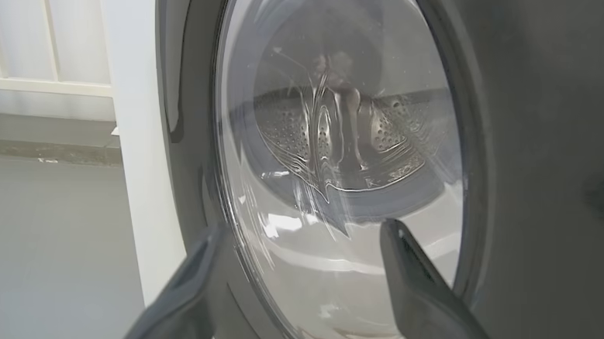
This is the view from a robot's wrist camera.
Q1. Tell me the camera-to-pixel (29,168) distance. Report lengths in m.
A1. roughly 1.21 meters

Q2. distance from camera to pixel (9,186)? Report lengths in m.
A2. roughly 1.10 meters

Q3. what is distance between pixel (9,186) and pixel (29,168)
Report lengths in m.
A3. roughly 0.12 meters

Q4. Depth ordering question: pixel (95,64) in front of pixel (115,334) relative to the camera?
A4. no

